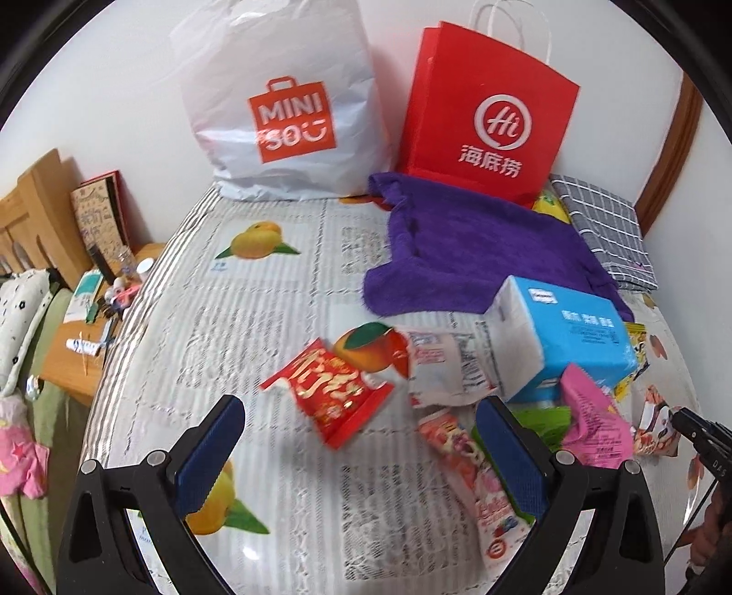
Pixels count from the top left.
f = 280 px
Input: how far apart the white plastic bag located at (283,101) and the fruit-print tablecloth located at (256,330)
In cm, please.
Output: ~24.7 centimetres
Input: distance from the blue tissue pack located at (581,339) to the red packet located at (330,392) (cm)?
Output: ~19.3 centimetres
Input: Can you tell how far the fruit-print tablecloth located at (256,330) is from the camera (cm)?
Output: ~21.0 centimetres
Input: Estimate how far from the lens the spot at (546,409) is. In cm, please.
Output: ~14.0 centimetres
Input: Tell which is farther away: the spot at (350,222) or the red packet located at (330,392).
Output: The spot at (350,222)
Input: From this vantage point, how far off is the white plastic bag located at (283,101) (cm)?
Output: ~23.2 centimetres
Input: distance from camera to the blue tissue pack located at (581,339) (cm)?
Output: ~17.0 centimetres
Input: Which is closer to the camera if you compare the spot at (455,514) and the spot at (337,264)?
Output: The spot at (455,514)
